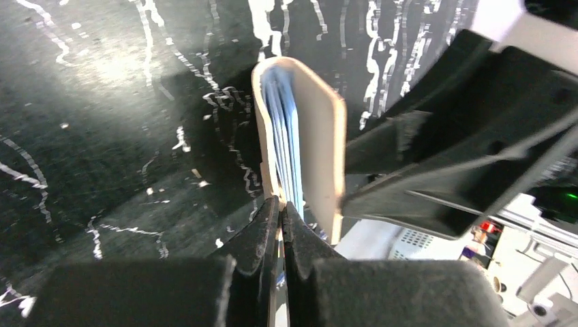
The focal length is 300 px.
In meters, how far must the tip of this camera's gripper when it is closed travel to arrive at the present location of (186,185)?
0.060

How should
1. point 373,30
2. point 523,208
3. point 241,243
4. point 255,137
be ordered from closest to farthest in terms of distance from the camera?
point 241,243 → point 255,137 → point 373,30 → point 523,208

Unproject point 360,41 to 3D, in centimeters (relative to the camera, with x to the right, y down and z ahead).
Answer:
(6.8, -11.1, 25.9)

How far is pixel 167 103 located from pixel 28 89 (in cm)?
5.3

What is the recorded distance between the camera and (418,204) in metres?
0.170

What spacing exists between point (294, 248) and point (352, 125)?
249mm

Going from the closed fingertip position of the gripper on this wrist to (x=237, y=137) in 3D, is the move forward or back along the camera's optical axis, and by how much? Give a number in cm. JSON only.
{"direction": "forward", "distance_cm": 4.0}

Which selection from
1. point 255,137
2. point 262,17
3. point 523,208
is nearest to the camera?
point 262,17

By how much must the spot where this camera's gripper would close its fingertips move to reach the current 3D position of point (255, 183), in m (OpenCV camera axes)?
(-0.019, -0.005, 0.074)

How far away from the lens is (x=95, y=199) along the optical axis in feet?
0.443

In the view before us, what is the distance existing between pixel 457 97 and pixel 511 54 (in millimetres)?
33

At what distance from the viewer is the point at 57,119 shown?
112mm

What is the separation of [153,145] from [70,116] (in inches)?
1.50

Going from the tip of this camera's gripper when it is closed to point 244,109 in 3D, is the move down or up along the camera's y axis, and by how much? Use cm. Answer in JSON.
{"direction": "up", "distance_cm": 5.4}

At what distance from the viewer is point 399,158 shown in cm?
20.3

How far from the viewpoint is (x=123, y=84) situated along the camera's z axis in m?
0.125

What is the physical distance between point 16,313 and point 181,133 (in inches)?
4.23

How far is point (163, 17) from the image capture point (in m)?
0.127

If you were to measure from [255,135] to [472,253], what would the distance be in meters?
3.464

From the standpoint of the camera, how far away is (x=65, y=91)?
0.110m

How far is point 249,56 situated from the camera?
0.172m

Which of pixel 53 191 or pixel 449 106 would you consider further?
pixel 449 106

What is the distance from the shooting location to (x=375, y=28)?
270mm

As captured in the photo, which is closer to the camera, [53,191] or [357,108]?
[53,191]

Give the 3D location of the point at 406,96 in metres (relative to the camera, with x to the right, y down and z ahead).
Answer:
(0.078, -0.045, 0.187)

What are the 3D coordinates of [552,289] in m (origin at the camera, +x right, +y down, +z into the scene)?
(0.720, 0.329, 0.781)

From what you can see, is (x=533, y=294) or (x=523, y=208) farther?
(x=533, y=294)
